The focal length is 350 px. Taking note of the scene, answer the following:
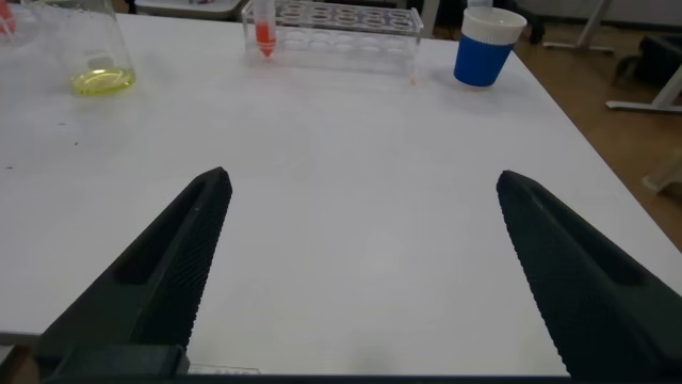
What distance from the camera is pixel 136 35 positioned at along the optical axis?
54.4cm

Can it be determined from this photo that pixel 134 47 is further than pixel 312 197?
Yes

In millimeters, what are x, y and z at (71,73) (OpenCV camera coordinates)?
(-302, -139, 389)

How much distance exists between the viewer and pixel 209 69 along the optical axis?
18.85 inches

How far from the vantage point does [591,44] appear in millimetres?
2793

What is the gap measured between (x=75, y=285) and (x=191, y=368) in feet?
0.355

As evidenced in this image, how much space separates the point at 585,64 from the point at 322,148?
2.935 meters

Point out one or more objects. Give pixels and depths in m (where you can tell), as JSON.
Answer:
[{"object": "clear rack", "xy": [336, 21]}, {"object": "blue-and-white paper cup", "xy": [485, 45], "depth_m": 0.434}]

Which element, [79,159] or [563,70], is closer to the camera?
[79,159]

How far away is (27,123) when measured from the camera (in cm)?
36.5

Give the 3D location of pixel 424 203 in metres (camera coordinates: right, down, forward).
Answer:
(0.080, 0.007, 0.320)

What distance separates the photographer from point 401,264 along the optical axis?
271 mm

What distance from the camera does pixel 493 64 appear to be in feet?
1.482

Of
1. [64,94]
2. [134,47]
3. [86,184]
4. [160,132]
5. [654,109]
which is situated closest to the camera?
[86,184]

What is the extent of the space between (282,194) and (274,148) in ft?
0.226

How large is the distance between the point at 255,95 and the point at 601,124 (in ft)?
7.002

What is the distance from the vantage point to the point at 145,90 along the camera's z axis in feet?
1.405

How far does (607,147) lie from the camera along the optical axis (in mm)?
1715
